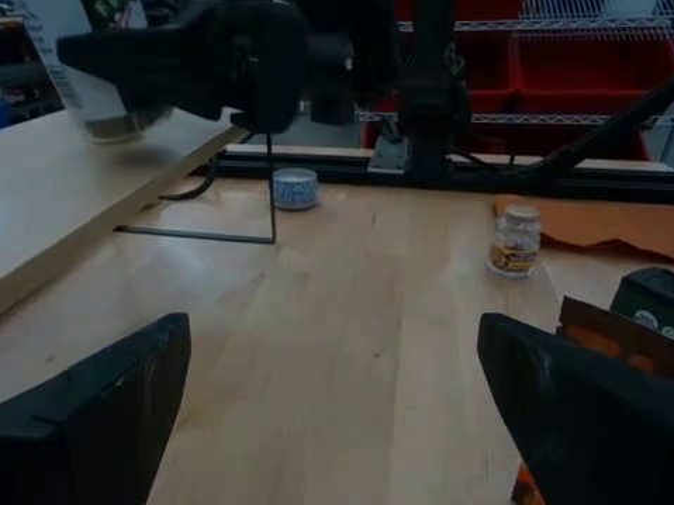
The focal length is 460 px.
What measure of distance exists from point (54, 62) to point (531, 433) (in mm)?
263

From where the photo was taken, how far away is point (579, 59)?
183.3 cm

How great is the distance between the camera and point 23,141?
1.051 ft

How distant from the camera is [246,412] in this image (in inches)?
11.55

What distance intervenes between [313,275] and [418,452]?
0.21 meters

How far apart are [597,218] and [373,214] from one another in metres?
0.25

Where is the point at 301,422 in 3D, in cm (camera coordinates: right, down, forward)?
(-2.3, 10.9, 28.8)

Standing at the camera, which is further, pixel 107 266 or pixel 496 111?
pixel 496 111

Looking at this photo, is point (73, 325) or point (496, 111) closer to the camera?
point (73, 325)

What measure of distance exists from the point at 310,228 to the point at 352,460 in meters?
0.31

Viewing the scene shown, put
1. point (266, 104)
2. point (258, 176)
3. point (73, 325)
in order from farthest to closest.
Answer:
point (258, 176) > point (73, 325) > point (266, 104)

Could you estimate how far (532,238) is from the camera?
431 mm

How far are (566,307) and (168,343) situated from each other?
0.17m

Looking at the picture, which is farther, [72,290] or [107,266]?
[107,266]

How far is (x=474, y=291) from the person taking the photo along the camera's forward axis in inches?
16.66

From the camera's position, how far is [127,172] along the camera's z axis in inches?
10.12

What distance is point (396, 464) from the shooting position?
265 mm

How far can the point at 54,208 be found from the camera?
209mm

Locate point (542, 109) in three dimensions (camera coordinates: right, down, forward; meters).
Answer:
(0.770, -0.542, 1.791)

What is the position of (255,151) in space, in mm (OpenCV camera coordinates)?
(-135, -167, 743)

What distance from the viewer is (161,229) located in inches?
20.87

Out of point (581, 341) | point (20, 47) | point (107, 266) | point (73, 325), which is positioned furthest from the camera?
point (20, 47)

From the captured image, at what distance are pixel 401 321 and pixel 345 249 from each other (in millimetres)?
132
